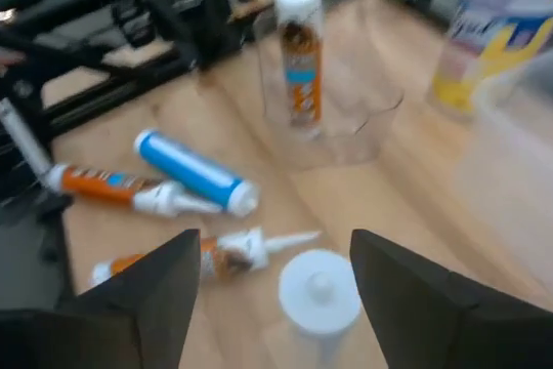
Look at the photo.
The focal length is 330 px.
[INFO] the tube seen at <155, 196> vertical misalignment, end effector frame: down by 4.6 in
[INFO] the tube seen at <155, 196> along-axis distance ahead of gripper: 12.9 in
